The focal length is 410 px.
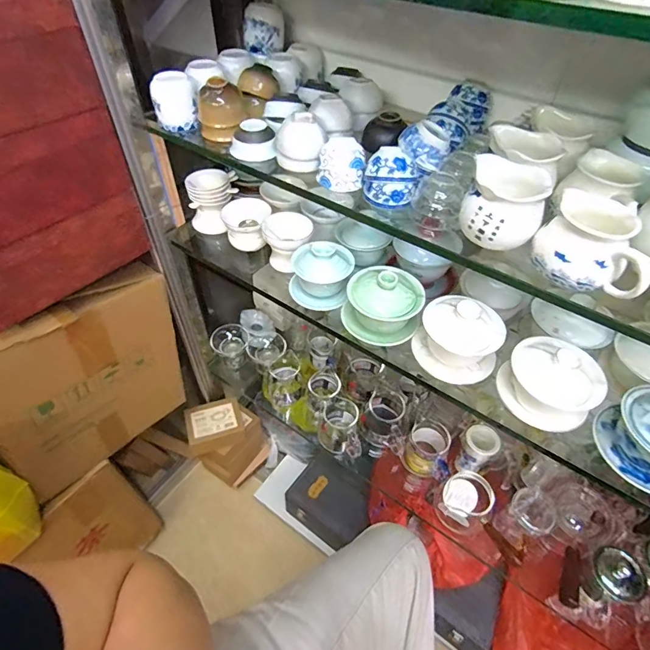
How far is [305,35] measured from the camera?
657 mm

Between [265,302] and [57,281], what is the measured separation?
510mm

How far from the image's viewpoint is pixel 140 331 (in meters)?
0.725

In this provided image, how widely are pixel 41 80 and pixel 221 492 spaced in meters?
1.010

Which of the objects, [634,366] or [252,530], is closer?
[634,366]

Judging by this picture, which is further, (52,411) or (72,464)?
(72,464)

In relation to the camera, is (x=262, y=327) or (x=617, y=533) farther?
(x=262, y=327)

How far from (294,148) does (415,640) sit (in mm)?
658

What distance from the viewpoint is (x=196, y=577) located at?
101.2 centimetres

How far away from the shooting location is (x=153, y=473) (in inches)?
45.70

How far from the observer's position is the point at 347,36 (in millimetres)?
697

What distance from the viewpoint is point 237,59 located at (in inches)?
24.11

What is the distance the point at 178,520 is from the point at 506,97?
46.50 inches

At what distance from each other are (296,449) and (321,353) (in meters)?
0.318

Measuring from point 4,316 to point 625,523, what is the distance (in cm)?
100.6

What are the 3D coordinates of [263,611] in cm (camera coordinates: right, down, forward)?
(-7.3, 34.2, 49.1)

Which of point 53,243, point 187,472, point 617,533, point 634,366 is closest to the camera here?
point 634,366

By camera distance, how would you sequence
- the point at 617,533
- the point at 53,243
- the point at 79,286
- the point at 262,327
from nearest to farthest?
1. the point at 53,243
2. the point at 79,286
3. the point at 617,533
4. the point at 262,327

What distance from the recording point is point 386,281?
19.83 inches

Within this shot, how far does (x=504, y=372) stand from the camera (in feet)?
1.567

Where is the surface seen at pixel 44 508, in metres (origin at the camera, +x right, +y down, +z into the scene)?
(-0.483, 0.316, 0.710)

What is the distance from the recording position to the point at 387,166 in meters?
0.435

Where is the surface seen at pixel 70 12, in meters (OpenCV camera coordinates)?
(-0.262, -0.322, 0.424)
